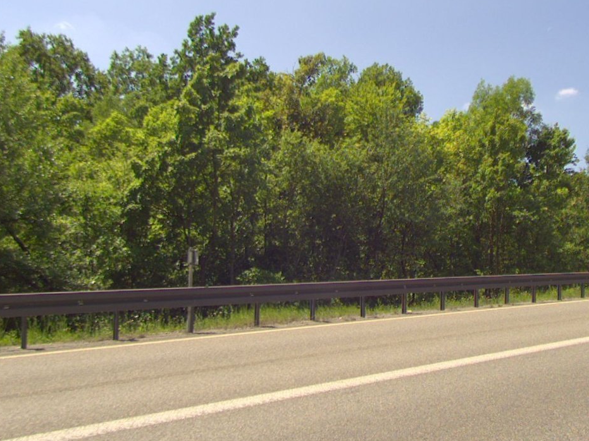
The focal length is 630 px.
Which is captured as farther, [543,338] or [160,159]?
[160,159]

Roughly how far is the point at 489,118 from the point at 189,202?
58.6 ft

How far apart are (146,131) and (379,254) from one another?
43.1ft

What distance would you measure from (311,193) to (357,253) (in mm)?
4355

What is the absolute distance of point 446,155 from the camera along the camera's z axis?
29.4 metres

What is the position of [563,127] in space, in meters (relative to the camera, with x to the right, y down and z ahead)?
(13.68, -4.51, 31.34)

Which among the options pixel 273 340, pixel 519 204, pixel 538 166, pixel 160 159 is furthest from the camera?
pixel 538 166

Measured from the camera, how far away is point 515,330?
34.6 ft

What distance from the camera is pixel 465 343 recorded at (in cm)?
919

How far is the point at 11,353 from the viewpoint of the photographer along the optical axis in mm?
8219

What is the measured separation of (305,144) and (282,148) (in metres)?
0.86

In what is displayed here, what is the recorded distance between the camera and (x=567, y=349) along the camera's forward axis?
866 centimetres

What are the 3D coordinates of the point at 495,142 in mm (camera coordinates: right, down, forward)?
(9220, -3451, 28406)

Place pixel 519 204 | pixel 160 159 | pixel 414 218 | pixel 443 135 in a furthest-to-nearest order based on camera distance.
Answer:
1. pixel 443 135
2. pixel 519 204
3. pixel 414 218
4. pixel 160 159

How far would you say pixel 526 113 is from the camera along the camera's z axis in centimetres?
3300

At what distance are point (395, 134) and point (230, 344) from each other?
590 inches

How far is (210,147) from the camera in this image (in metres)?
17.5

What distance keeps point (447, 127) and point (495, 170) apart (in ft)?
11.2

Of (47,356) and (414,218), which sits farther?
(414,218)

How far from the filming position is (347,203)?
22.1 metres

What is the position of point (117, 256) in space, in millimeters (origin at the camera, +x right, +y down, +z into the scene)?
(-5036, 1016, 18272)

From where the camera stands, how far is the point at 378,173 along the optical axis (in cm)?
2405

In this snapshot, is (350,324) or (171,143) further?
(171,143)
